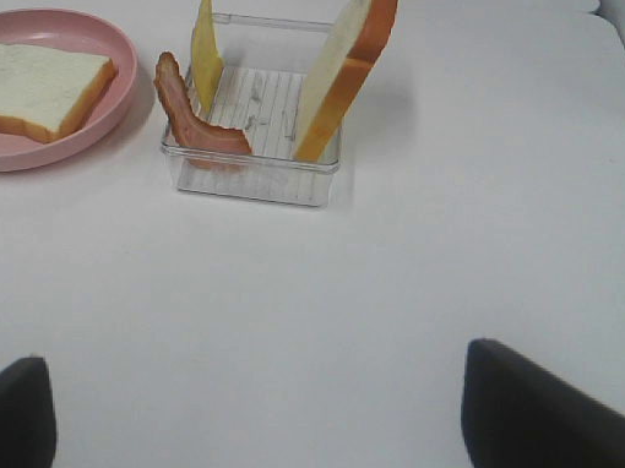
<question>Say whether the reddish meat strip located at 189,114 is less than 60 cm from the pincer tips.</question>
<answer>Yes.</answer>
